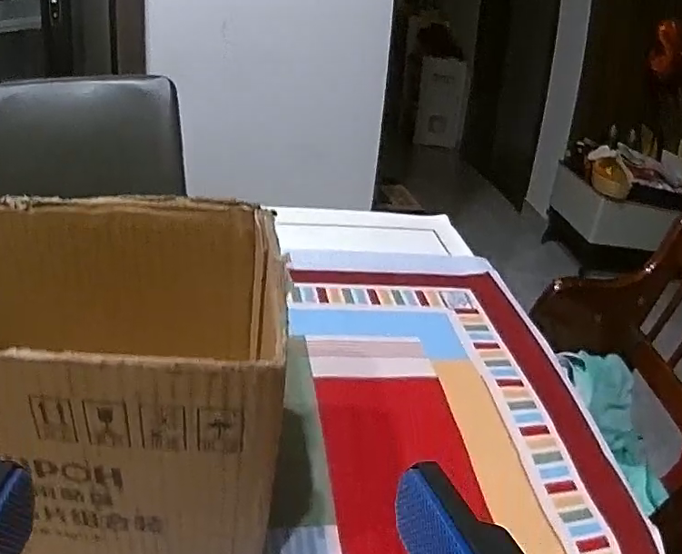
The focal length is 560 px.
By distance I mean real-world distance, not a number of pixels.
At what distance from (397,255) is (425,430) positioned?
259mm

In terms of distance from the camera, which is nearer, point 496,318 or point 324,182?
point 496,318

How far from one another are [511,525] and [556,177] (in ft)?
7.53

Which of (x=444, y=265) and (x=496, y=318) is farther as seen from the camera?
(x=444, y=265)

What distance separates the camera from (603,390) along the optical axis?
2.142 feet

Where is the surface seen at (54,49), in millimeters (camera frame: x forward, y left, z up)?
(1207, 694, 598)

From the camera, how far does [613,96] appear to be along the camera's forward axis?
86.52 inches

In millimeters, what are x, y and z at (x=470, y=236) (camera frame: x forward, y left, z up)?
(2428, -577, 179)

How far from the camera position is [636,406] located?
715 millimetres

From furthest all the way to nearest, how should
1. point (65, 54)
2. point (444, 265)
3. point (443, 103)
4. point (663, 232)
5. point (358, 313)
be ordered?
point (443, 103) > point (663, 232) > point (65, 54) > point (444, 265) > point (358, 313)

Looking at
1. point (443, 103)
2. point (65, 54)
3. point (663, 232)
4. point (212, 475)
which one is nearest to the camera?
point (212, 475)

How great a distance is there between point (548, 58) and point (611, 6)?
0.51 meters

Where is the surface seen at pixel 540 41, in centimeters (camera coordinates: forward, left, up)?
(253.0, -105.3, 116.7)

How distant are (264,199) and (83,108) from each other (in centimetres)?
66.4

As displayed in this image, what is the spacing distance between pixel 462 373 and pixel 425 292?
12.0 cm

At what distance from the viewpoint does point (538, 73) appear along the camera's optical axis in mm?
2569

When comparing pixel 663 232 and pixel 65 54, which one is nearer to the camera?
pixel 65 54

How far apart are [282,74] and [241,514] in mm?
1216

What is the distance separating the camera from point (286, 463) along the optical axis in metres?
0.34

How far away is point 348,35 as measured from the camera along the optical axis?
1261 millimetres

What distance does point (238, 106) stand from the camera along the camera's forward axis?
1302mm

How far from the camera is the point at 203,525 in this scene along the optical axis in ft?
0.73

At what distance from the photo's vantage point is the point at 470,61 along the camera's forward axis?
3.24m
